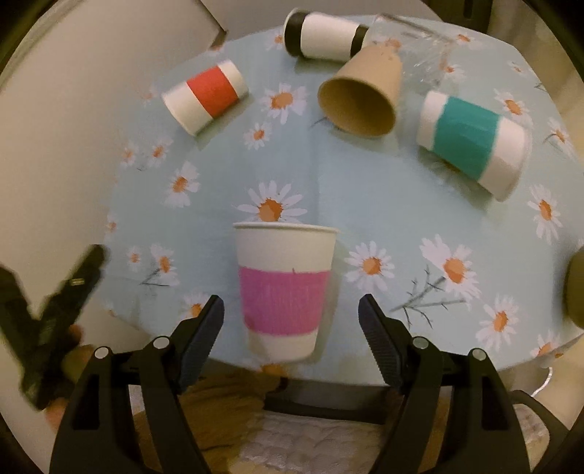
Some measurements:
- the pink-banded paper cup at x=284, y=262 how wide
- 2.2 in
